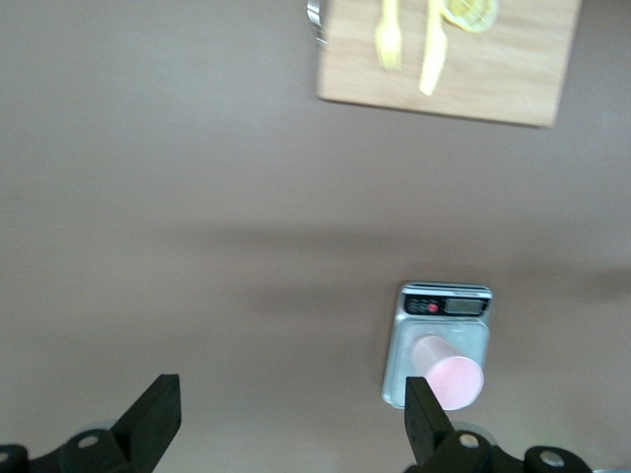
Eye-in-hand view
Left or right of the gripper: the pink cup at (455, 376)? right
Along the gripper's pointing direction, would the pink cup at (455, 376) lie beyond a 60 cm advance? no
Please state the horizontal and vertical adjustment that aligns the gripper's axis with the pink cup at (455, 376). 18.5 cm to the right; 14.1 cm down
